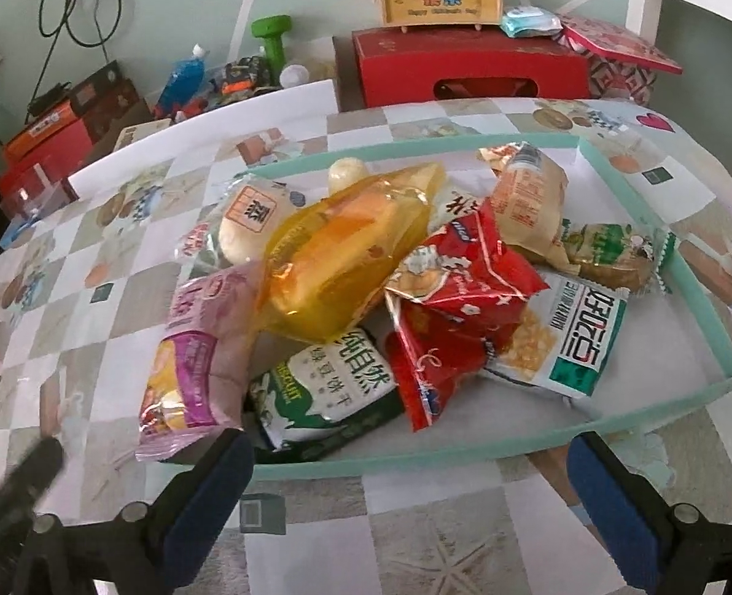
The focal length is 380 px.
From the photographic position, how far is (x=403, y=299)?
13.3cm

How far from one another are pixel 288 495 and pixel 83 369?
0.193 meters

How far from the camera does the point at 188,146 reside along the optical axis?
40.9 centimetres

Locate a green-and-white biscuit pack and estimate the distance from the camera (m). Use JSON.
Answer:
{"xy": [327, 386], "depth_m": 0.158}

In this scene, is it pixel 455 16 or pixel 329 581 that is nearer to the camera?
pixel 329 581

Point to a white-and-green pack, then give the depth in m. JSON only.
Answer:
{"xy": [579, 337], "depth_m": 0.146}

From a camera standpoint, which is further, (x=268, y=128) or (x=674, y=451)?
(x=268, y=128)

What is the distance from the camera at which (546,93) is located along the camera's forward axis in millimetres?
434

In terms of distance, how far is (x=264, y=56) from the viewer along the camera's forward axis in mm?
558

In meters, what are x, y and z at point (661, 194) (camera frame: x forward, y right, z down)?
(0.229, 0.235, -0.089)

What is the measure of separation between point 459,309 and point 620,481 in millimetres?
75

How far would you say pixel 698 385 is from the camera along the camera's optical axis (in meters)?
0.138

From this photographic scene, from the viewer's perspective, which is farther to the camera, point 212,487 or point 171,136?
point 171,136

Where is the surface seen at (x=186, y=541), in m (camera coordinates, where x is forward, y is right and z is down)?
(0.063, -0.041, 0.052)

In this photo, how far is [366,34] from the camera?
0.529 metres

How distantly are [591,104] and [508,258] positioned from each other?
15.27 inches

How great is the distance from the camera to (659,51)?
406 mm

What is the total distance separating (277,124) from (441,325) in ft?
1.230

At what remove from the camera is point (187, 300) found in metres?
0.166
